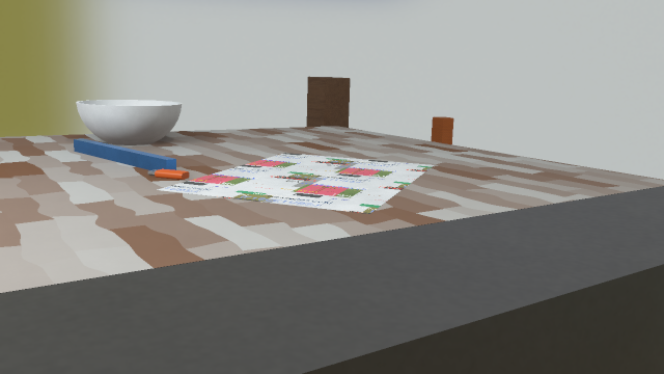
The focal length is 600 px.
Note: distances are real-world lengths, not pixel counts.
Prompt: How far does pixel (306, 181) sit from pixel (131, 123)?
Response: 0.329m

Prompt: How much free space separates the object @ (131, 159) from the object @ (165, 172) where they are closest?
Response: 0.006m

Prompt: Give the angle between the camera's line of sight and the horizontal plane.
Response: 11°

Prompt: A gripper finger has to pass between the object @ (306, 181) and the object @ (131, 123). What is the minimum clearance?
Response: 0.176m

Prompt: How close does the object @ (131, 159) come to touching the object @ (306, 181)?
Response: 0.035m

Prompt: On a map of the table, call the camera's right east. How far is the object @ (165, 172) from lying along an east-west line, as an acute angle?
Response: 18°

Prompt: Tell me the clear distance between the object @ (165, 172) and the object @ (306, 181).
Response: 0.008m

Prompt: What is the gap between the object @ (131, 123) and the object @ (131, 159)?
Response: 0.041m

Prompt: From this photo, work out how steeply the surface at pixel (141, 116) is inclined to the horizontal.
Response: 74°

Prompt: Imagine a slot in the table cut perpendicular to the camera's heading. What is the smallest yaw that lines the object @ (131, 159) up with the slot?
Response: 43°

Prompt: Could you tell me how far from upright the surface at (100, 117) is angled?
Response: 19°

